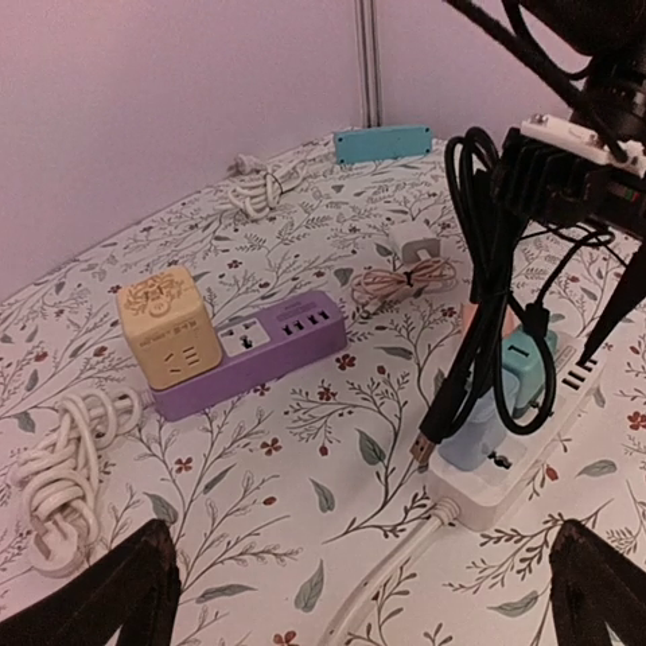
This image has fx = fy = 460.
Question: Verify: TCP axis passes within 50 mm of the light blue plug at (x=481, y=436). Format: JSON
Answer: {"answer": false}

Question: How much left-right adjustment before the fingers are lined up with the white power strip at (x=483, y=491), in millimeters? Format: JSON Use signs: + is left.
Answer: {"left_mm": -64}

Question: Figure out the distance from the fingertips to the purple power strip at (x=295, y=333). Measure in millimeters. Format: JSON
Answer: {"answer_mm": 257}

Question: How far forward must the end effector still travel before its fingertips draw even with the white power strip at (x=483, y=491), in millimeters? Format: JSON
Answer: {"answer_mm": 106}

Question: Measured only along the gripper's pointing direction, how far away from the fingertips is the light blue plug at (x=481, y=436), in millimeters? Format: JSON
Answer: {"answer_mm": 125}

